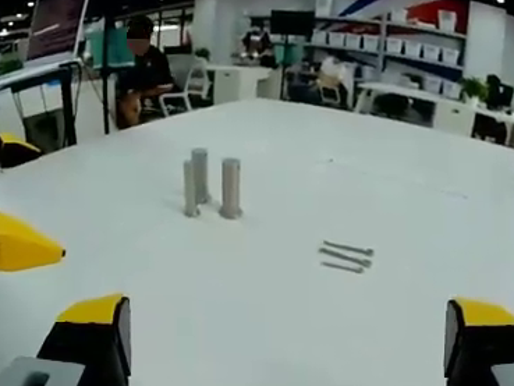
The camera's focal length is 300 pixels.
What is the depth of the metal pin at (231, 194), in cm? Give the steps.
Physical size ~ 6.7 cm
Edges: (231, 158), (231, 218)
Size in pixels = 218 - 158 = 60 px
Distance from the camera = focal length * physical size / size in pixels = 300 * 6.7 / 60 = 33.5 cm
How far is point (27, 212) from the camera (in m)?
0.274
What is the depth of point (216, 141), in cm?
59.0
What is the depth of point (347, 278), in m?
0.242
